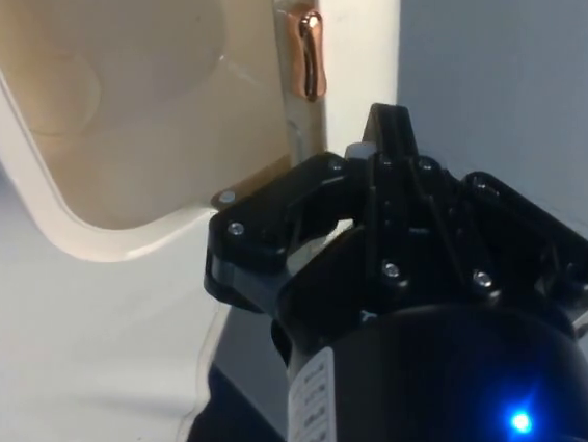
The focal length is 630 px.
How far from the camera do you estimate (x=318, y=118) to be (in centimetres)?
30.8

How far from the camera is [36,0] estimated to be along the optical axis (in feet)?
1.476

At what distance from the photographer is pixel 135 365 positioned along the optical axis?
680 mm

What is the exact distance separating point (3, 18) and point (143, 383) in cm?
41.1

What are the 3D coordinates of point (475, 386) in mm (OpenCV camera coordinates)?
(31, 28, 107)

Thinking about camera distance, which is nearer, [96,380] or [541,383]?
[541,383]

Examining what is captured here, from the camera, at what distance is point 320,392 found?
0.118 m

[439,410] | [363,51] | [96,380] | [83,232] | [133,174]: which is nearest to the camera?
[439,410]

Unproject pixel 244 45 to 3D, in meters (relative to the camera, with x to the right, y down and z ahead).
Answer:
(-0.043, -0.152, 0.548)

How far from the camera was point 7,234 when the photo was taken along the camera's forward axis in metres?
0.517

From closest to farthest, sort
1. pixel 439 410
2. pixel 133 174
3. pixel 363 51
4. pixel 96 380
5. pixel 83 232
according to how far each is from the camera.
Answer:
pixel 439 410
pixel 363 51
pixel 83 232
pixel 133 174
pixel 96 380

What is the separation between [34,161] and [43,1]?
0.467 ft

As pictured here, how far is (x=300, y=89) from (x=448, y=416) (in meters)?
0.214

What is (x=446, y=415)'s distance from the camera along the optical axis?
0.339 feet

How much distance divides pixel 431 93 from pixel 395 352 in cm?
89.2

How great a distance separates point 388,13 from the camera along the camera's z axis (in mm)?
315

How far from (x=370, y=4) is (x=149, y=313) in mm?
449

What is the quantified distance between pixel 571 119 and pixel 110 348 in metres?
0.637

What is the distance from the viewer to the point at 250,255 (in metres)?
0.155

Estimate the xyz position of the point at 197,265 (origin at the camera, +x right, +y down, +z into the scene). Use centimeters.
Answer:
(-10.1, 4.7, 66.8)

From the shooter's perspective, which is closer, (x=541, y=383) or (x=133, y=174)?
(x=541, y=383)

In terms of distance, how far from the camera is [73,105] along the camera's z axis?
0.500 meters

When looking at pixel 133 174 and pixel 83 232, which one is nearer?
pixel 83 232
